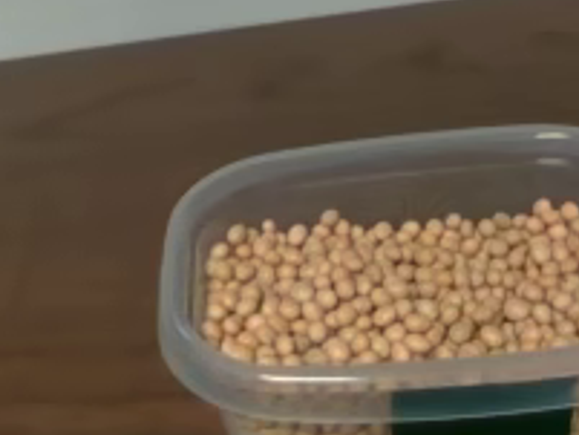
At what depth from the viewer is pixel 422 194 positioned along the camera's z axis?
0.332 metres

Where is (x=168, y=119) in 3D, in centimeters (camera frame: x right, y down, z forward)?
(-6.9, -5.5, 52.0)

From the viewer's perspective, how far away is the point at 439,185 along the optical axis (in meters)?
0.332

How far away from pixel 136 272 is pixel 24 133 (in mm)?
160

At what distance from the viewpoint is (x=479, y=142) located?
0.331m

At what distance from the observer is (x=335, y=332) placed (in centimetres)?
27.8

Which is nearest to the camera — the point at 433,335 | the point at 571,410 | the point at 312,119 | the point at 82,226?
the point at 571,410

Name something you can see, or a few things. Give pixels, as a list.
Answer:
- clear tub (453, 315)

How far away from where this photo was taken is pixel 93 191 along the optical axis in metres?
0.466

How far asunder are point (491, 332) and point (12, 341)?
0.196 m

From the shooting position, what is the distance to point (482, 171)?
33.1 centimetres

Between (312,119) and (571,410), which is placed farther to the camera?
(312,119)

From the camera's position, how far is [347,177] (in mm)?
330

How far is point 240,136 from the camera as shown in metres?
0.497

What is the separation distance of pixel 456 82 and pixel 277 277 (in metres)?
0.263

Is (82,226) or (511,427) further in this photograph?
(82,226)

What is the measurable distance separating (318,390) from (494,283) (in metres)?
0.087

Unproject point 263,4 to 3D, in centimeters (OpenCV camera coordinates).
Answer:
(-1.8, -13.9, 60.9)
